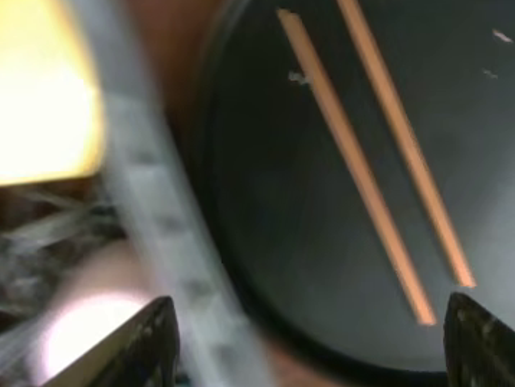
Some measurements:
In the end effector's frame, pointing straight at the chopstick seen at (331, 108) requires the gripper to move down.
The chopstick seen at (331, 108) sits 243 mm from the gripper's fingertips.
